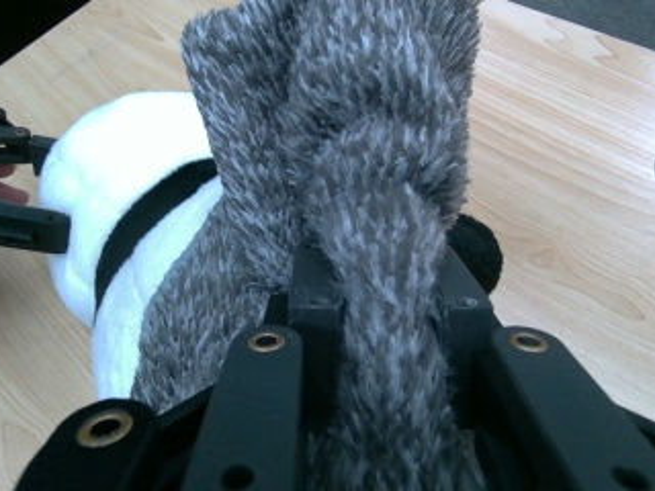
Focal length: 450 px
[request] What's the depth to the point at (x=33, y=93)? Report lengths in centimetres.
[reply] ~41.3 centimetres
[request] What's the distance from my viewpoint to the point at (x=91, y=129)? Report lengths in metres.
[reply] ~0.219 metres
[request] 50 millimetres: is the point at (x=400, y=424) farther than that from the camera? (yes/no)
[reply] Yes
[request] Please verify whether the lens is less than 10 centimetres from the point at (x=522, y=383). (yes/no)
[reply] Yes
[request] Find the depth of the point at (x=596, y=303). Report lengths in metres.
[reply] ~0.242 metres
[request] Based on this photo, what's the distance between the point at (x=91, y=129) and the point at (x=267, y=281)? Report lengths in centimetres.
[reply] ~16.1 centimetres
